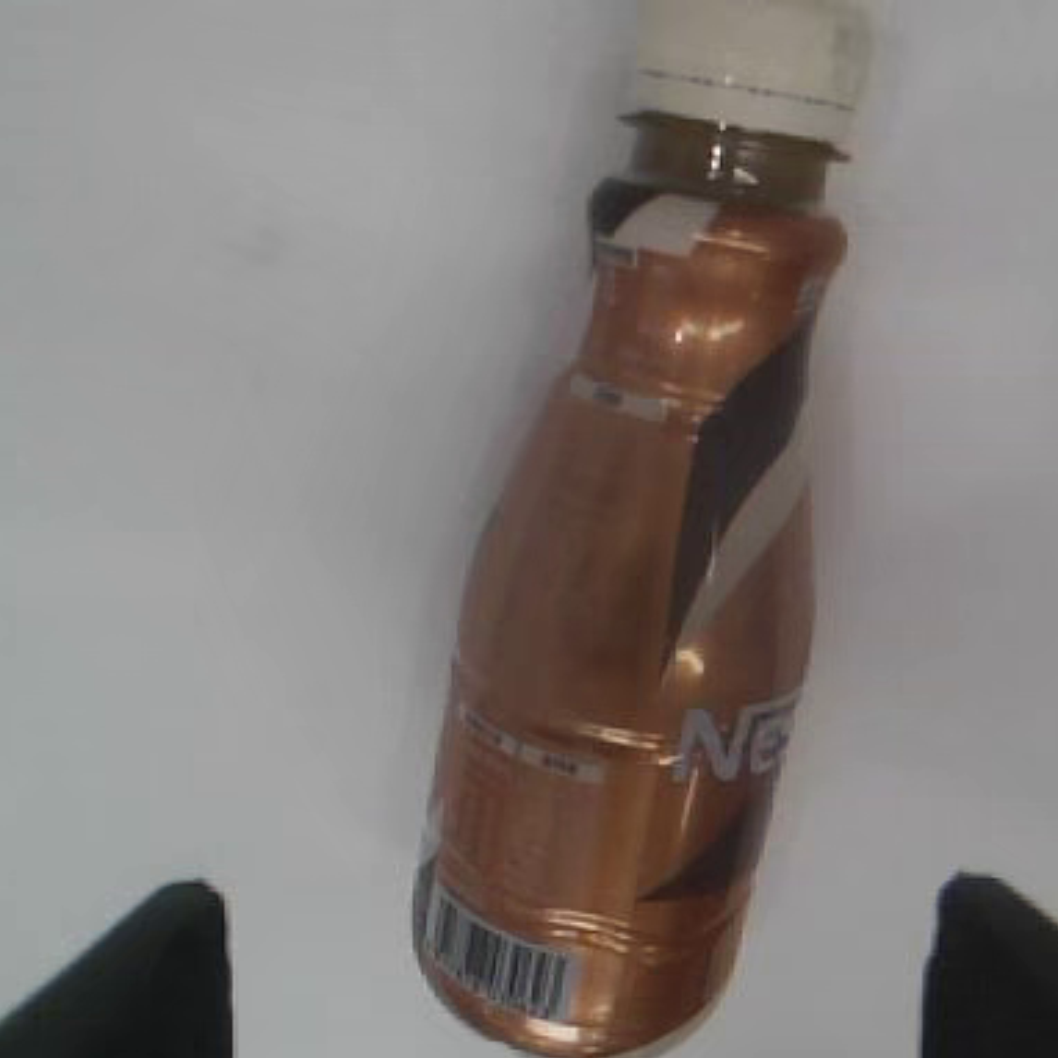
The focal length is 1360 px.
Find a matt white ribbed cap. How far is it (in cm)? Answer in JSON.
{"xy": [774, 67], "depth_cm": 17.9}
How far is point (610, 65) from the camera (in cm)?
22.0
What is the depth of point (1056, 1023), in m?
0.091
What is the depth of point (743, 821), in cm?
21.4
